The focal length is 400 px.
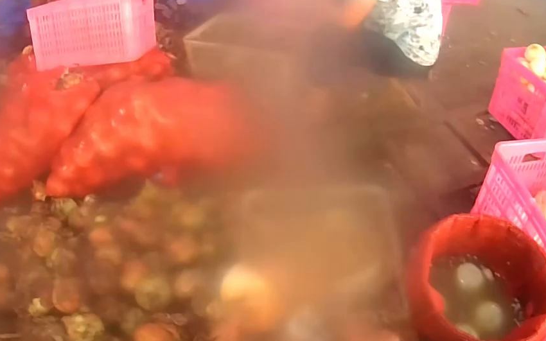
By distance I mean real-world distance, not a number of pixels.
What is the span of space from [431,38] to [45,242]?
4.591ft

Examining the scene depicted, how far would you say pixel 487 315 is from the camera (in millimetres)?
718

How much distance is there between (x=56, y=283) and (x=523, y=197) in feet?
3.49

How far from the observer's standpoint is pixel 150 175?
1283mm

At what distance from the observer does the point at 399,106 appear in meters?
1.51

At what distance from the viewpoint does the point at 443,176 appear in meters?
1.27

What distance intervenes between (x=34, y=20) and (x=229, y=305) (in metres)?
1.58

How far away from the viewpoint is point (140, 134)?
1.23 m

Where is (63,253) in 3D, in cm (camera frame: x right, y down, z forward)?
(-52.3, 20.6, 87.1)

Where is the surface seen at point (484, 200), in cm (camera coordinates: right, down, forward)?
(55.2, 7.9, 92.7)

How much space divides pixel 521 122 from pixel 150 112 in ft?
4.29

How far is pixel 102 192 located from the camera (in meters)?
1.25

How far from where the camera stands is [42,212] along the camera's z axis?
117.0 cm

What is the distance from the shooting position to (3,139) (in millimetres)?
1161

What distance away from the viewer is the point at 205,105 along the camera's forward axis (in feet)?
4.31

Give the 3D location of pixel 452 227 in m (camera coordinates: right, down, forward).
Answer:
(0.366, 0.115, 0.745)
